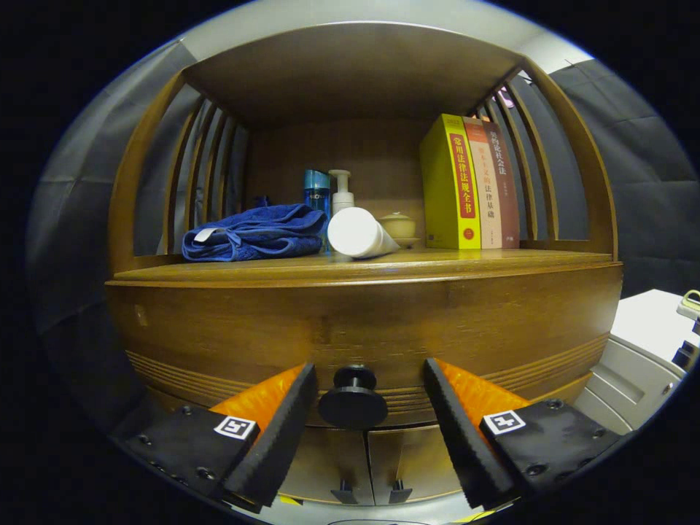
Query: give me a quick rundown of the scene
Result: A wooden cabinet with an open shelf on top faces the camera, with dark cloth hung around it. The shelf holds fabric, toiletries, a small lidded pot and some upright books. Two gripper fingers with orange inserts reach in from the bottom of the view.
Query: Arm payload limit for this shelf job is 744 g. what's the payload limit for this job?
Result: 744 g
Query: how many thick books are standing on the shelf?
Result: There are three books standing on the shelf.
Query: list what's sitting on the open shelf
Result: A folded blue cloth, a blue bottle, a white pump bottle, a white tube-like item lying down, a small lidded pot and some books.
Query: In this image, is the folded blue towel located at (254, 233) over 60 cm away from the camera?
Result: No.
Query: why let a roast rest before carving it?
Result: Resting helps the meat hold on to its juices when you cut it.
